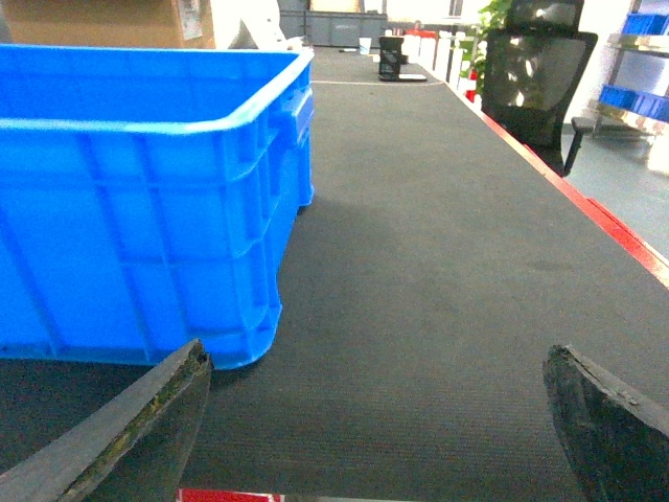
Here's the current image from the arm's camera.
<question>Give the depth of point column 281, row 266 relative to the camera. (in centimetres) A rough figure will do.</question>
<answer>41 cm</answer>
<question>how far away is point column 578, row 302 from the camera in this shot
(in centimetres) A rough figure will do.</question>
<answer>37 cm</answer>
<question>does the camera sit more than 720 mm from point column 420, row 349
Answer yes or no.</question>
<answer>no</answer>
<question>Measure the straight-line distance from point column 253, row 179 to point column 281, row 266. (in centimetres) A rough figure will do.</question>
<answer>17 cm</answer>
